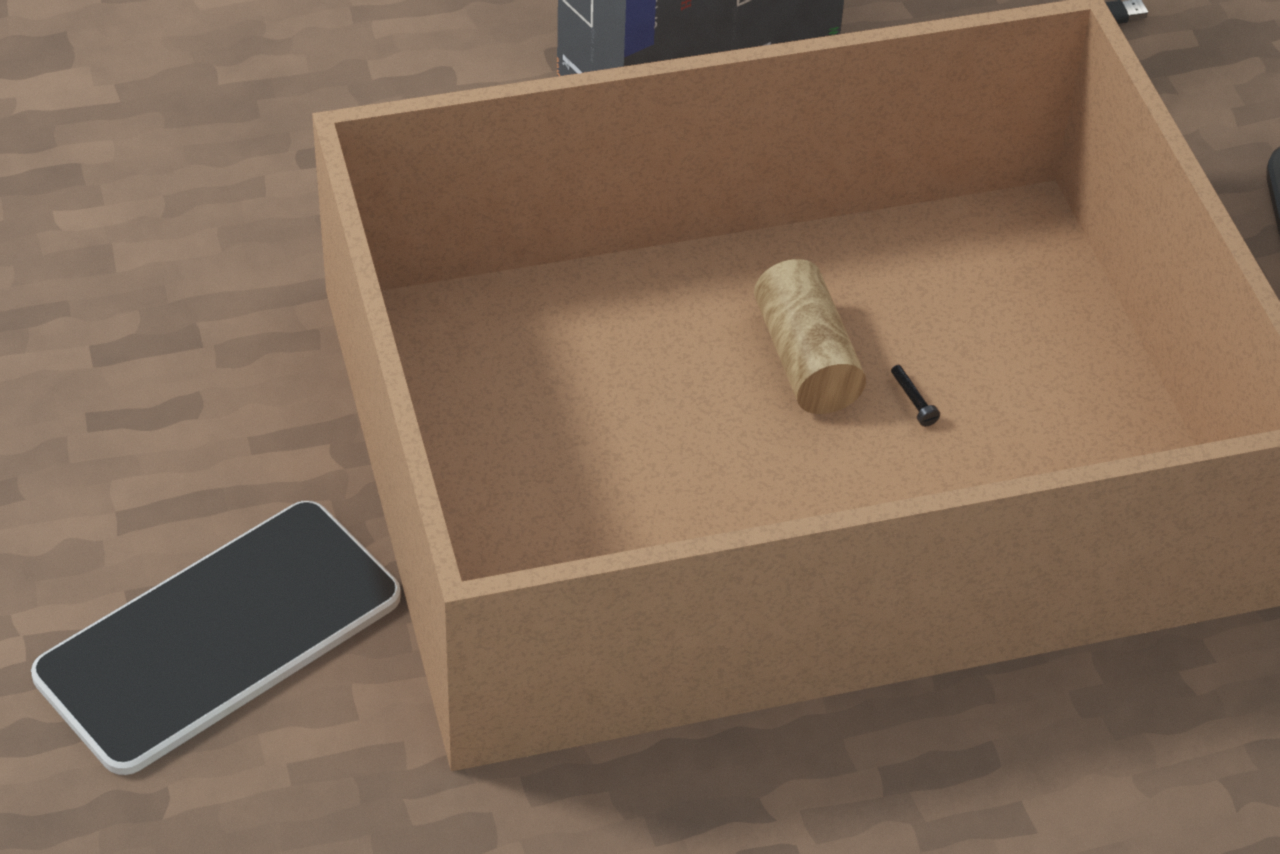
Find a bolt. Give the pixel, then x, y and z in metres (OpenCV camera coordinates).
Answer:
[916, 398], at (0.135, -0.014, 1.296)

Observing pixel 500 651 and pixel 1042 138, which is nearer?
pixel 500 651

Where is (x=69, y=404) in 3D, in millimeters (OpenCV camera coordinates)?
(-277, -11, 1289)

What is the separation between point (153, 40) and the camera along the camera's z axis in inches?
57.85

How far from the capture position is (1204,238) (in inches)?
48.83

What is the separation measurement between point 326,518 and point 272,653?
81 mm

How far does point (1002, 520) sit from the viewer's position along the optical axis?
44.24 inches

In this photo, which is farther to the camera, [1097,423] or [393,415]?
[1097,423]

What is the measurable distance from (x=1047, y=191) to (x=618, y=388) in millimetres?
271

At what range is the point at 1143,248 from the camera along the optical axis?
4.308 feet

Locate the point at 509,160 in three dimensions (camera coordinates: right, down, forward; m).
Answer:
(-0.064, -0.130, 1.300)

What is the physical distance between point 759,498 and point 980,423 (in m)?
0.121

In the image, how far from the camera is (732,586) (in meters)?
1.109

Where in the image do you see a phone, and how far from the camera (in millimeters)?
(214, 636), 1190 millimeters

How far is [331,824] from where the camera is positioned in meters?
1.136

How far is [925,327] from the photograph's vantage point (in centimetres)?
133.9

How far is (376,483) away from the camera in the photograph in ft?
4.138

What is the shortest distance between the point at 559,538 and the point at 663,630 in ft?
0.441

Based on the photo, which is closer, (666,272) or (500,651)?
(500,651)
